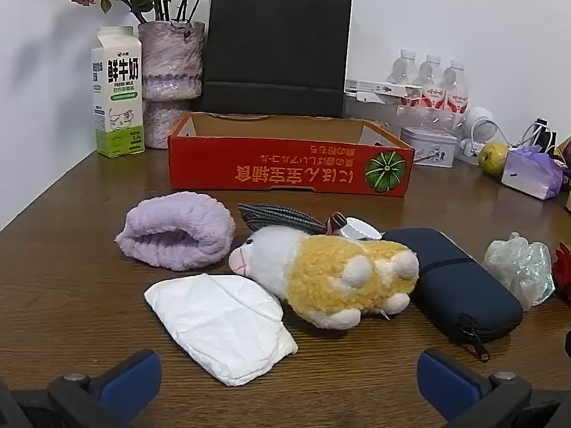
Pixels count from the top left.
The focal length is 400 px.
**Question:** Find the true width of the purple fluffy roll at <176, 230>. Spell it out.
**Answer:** Sixty-five millimetres

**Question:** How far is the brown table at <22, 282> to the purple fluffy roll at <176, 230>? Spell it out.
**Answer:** One hundred forty-five millimetres

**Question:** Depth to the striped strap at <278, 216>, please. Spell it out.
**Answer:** Three hundred three millimetres

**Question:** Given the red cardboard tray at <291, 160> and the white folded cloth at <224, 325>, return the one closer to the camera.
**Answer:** The white folded cloth

